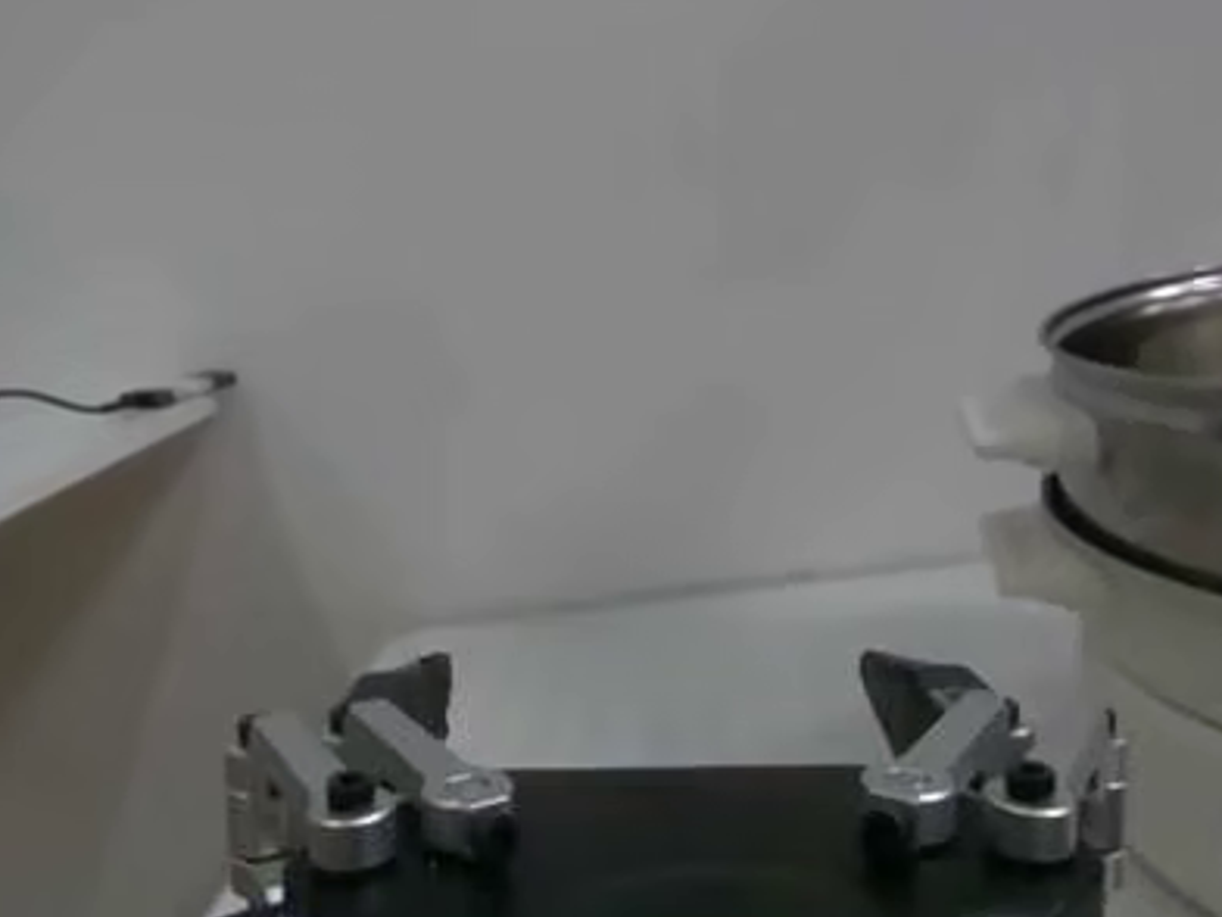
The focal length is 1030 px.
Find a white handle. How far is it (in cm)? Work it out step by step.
Pixel: (1020, 425)
Edges: (964, 424), (1092, 424)
Apparent size = 1092 - 964 = 128 px
Actual size: about 4.7 cm
Distance = focal length * actual size / apparent size = 1030 * 4.7 / 128 = 37.8 cm
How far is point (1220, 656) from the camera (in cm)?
34.7
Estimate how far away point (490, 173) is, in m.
0.71
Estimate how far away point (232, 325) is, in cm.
75.0
